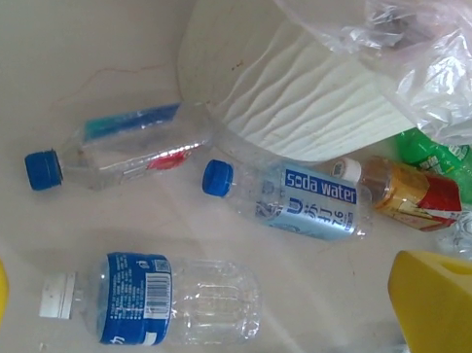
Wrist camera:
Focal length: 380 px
Moving a pointer leftward across the image, is the white cap at (58, 296) reached after the soda bottle at (307, 203)?
yes
In a mirrored copy of this image, which would be further left, the white cap at (58, 296) or the soda bottle at (307, 203)?
the soda bottle
